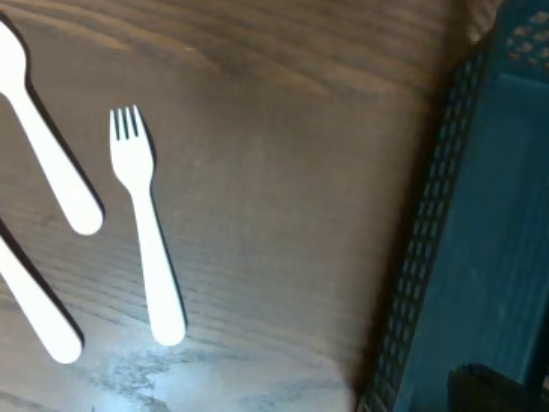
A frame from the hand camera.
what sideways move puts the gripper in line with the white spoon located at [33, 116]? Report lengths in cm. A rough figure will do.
left: 12 cm

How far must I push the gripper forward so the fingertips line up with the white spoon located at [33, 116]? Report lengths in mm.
249 mm

